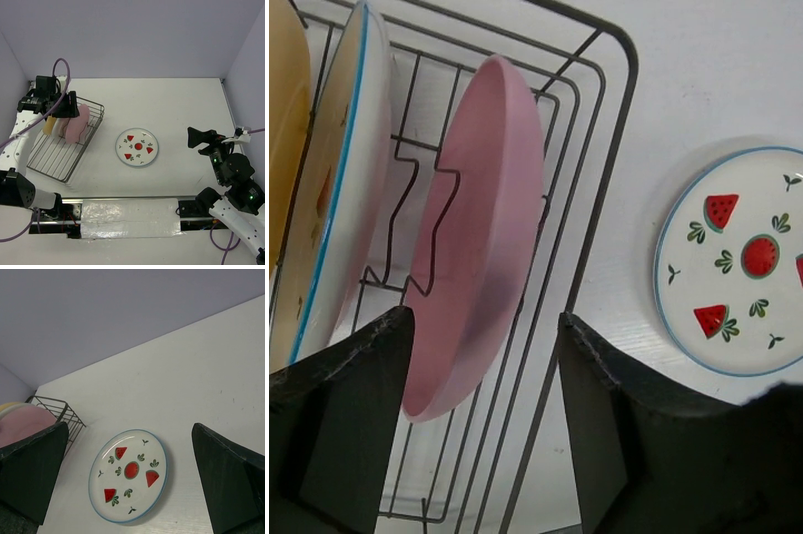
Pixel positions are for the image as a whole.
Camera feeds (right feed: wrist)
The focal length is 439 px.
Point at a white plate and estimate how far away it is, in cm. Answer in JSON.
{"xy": [350, 178], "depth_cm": 14.6}
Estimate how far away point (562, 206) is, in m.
0.36
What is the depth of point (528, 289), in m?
0.37
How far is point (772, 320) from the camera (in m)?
0.41
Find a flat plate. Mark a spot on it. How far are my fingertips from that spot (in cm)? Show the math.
Where the fingertips would meet: pixel (482, 320), depth ≈ 14.9 cm
Flat plate: pixel (757, 262), depth ≈ 39.5 cm
Forward = object depth - fingertip depth = 39.5 - 14.9 = 24.6 cm
Right of the fingertips ≈ 24.0 cm
Down from the fingertips ≈ -2.5 cm
Distance = sqrt(forward^2 + right^2 + down^2) = sqrt(24.6^2 + 24.0^2 + (-2.5)^2) = 34.5 cm
